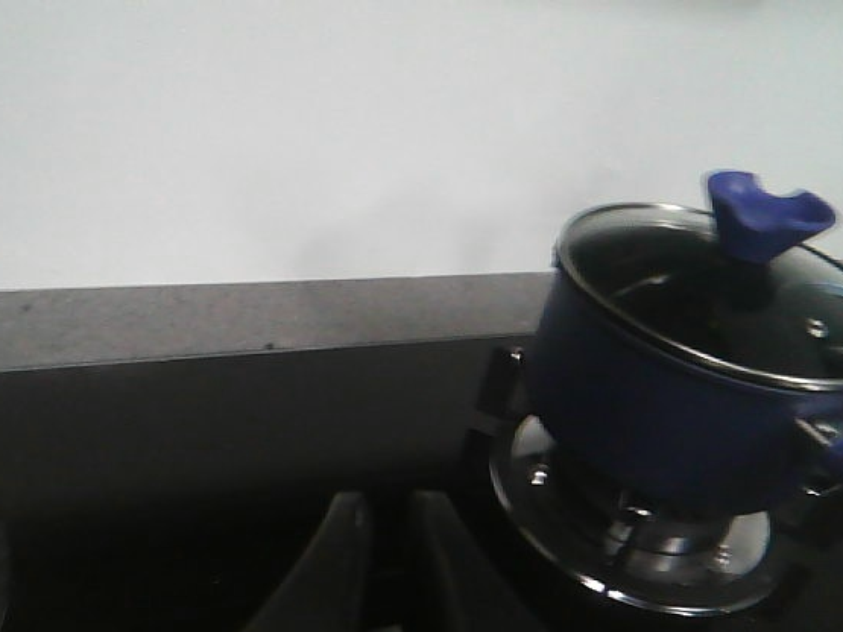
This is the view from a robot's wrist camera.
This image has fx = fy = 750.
gripper to the blue dished knob @ [761, 224]: go left or go right?
Right

Going 10 centimeters along the direction the fingers point: short of the blue dished knob @ [761, 224] still? Reply YES or NO.
YES

